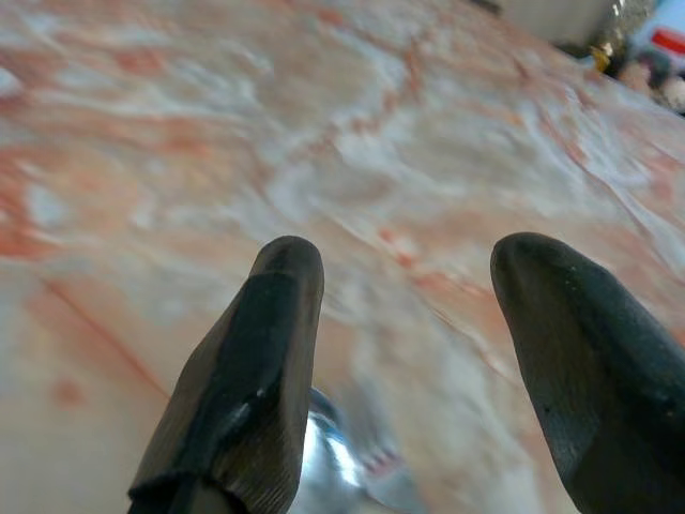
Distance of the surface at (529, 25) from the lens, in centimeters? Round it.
92
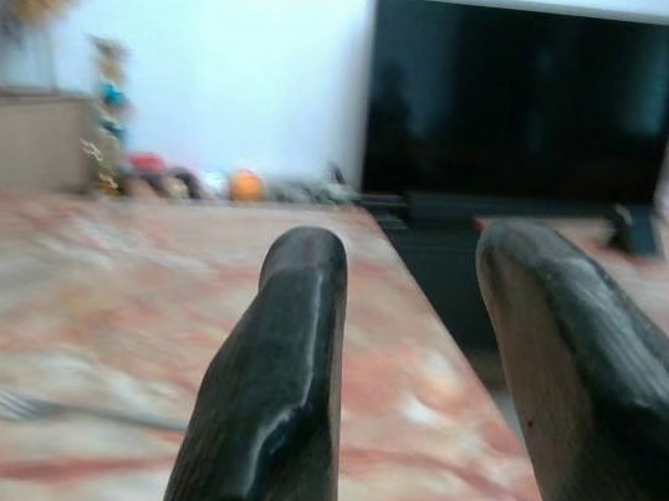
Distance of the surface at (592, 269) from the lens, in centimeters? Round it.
7
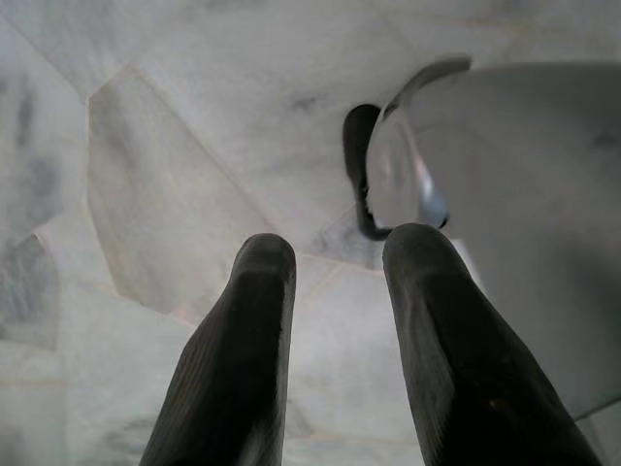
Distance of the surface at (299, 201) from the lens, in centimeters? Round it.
61
